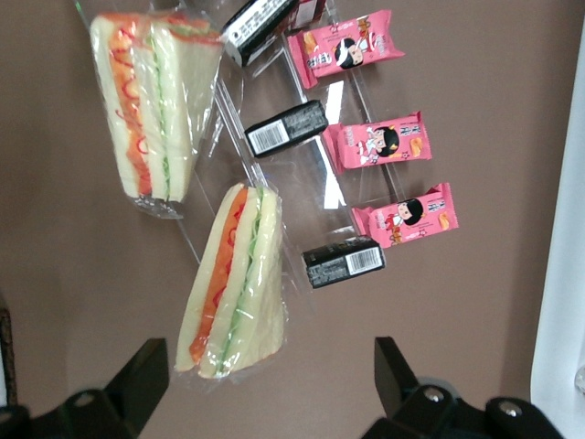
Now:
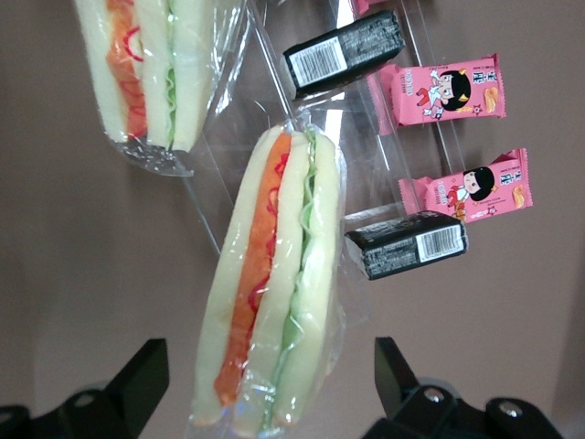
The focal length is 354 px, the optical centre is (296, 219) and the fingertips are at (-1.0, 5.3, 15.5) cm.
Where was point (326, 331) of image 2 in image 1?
[259, 320]
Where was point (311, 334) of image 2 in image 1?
[248, 320]
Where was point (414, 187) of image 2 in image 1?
[360, 215]
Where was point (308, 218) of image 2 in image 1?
[253, 248]
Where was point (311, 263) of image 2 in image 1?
[251, 278]
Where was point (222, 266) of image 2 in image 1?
[197, 279]
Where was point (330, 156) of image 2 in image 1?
[272, 205]
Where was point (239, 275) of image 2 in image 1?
[208, 285]
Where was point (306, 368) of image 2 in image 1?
[244, 340]
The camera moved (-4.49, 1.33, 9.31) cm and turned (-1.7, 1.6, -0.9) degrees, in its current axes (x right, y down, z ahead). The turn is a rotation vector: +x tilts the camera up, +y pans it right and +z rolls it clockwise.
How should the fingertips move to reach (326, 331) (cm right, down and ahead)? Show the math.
Same point in image 1: (259, 320)
Lens distortion: small
With the camera's turn undone = (259, 320) rotated by (1.7, -1.6, 0.9) degrees = (248, 308)
Parallax in x = 248 - 326 = -78 px
Pixels from centre = 248 - 296 = -48 px
Depth = (focal length * move right - pixels from centre * move ahead) / parallax = (354 * (-4.49) - (-48) * 9.31) / (-78) = (-1589.46 - (-446.88)) / (-78) = -1142.58 / (-78) = 14.6 cm
Right of the camera = (x - centre x) * depth / focal length = (326 - 296) * 14.6 / 354 = 1.2 cm
Down from the camera = (y - centre y) * depth / focal length = (331 - 219) * 14.6 / 354 = 4.6 cm
From the fingertips = (right, down, depth) - fingertips = (1.2, 4.6, 14.6) - (-1.0, 5.3, 15.5) = (2.2, -0.7, -0.9) cm
Between the fingers? maybe
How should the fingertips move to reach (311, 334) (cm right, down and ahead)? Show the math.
Same point in image 1: (248, 320)
Lens distortion: small
With the camera's turn undone = (248, 320) rotated by (1.7, -1.6, 0.9) degrees = (237, 308)
Parallax in x = 237 - 311 = -74 px
Pixels from centre = 237 - 296 = -59 px
Depth = (focal length * move right - pixels from centre * move ahead) / parallax = (354 * (-4.49) - (-59) * 9.31) / (-74) = (-1589.46 - (-549.29)) / (-74) = -1040.17 / (-74) = 14.1 cm
Right of the camera = (x - centre x) * depth / focal length = (311 - 296) * 14.1 / 354 = 0.6 cm
Down from the camera = (y - centre y) * depth / focal length = (334 - 219) * 14.1 / 354 = 4.6 cm
From the fingertips = (right, down, depth) - fingertips = (0.6, 4.6, 14.1) - (-1.0, 5.3, 15.5) = (1.6, -0.7, -1.4) cm
Between the fingers? yes
